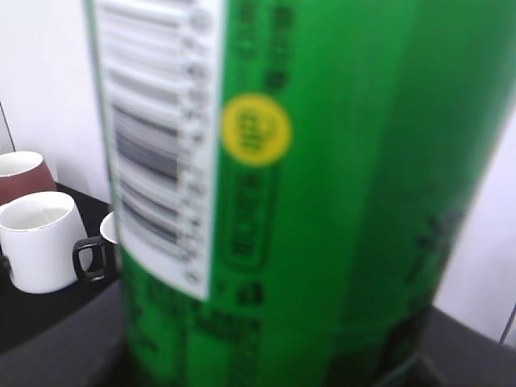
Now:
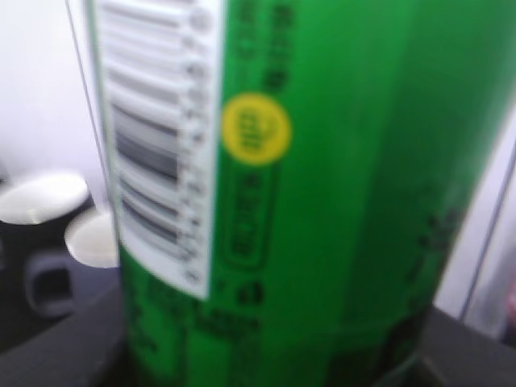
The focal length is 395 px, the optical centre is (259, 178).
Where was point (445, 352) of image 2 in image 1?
on the gripper
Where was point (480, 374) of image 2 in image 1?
on the gripper
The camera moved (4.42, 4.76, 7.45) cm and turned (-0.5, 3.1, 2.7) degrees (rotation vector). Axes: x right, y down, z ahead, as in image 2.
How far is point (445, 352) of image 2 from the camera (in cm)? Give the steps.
In image 1: it moves with the camera, so can't triangulate
Depth ~ 6.5 cm
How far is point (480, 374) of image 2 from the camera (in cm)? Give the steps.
In image 1: it moves with the camera, so can't triangulate
Depth ~ 6.0 cm
